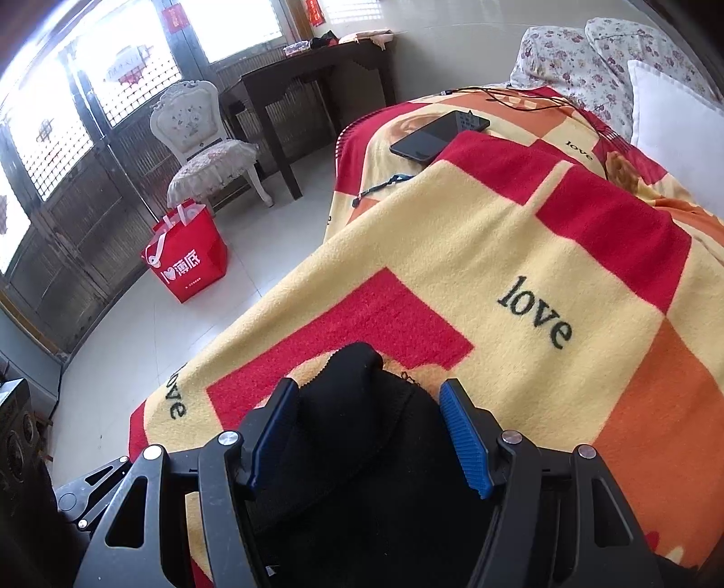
- What distance is there between the phone at (439, 136) and the red bag at (186, 258)?
- ~112 centimetres
- Has the chair at (204, 145) got more than 300 centimetres of space between it and the camera? Reply YES or NO.
- NO
- camera to pixel (347, 206) distance pls
- ~47 centimetres
- how far behind pixel (445, 389), depth-wise, is the red bag at (186, 258)?
- ~91 centimetres
